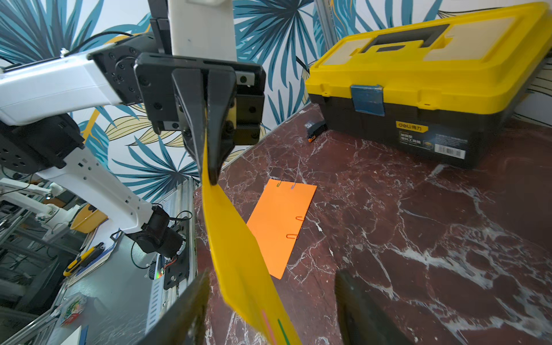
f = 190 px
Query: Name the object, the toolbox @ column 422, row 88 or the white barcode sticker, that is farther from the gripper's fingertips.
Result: The white barcode sticker.
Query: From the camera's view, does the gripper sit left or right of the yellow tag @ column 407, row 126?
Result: Left.
